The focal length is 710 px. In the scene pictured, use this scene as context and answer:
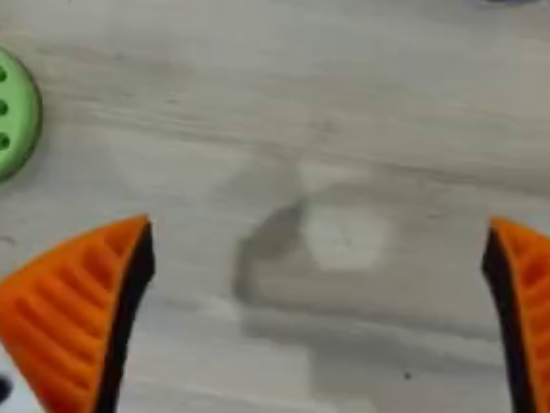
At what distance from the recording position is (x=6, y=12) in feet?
1.410

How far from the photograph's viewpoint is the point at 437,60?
420 mm

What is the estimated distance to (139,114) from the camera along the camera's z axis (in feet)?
1.402

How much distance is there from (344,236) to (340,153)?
1.97 inches

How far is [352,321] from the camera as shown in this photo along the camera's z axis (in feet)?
1.389

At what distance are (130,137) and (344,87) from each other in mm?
132

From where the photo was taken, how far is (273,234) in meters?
0.425

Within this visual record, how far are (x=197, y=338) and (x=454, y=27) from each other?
0.795 ft

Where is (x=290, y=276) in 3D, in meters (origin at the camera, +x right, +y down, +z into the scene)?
(0.009, 0.042, 0.425)

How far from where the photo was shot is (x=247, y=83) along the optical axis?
42.5 cm

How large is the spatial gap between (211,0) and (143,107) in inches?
2.99

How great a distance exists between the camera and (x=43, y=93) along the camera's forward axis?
1.409 feet

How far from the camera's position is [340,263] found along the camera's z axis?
1.389 ft

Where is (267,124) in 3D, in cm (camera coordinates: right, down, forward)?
(-0.5, -4.9, 42.4)

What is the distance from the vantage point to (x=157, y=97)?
42.7 cm

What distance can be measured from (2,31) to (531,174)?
1.082 feet

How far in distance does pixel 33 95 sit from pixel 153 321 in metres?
0.151

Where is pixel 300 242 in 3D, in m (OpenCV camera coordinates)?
(0.015, 0.021, 0.424)
